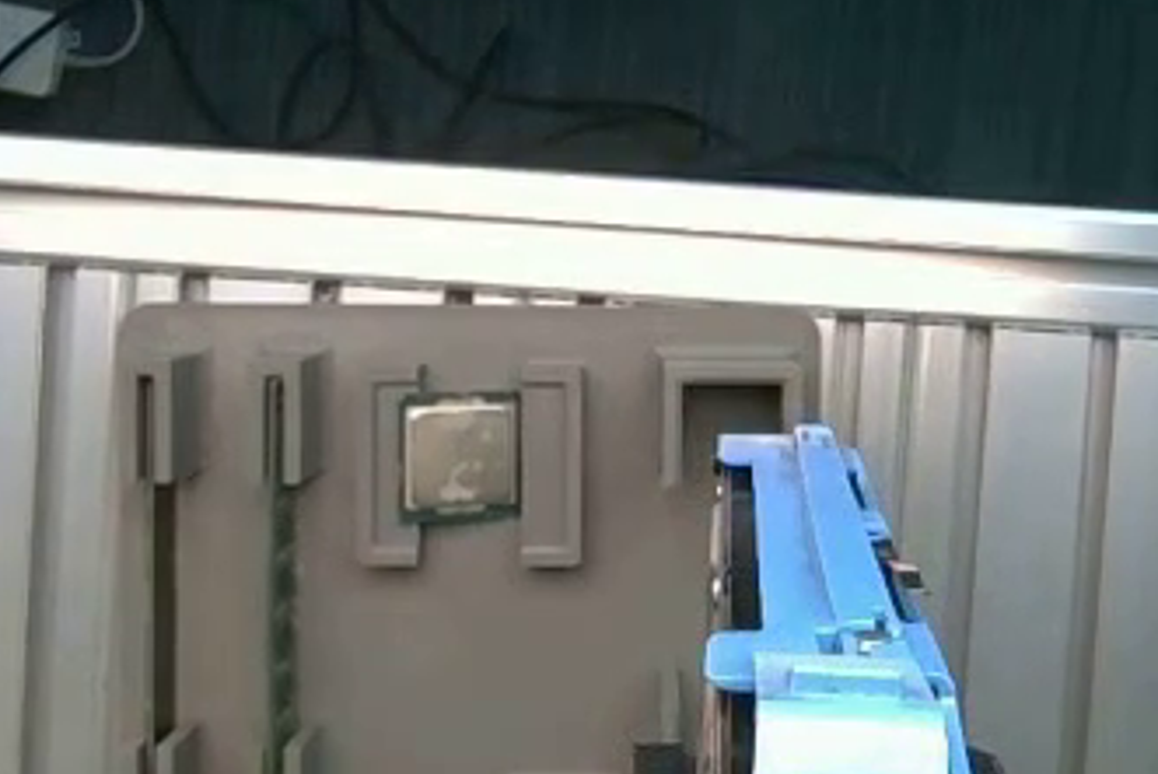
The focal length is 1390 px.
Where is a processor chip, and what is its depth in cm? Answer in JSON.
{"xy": [460, 443], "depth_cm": 40.1}
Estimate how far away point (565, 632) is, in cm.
41.1
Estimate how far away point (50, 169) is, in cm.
40.8
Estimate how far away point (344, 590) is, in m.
0.407
